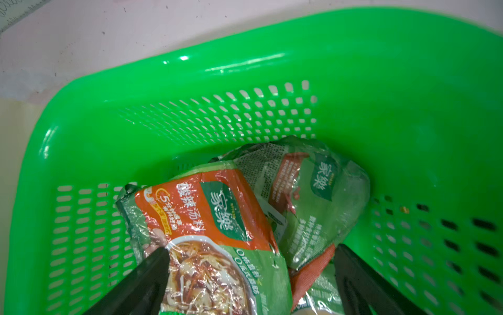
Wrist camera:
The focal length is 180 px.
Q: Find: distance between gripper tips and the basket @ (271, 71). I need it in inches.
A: 3.4
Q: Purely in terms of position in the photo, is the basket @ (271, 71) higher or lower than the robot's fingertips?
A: higher
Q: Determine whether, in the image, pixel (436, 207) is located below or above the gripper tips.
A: above
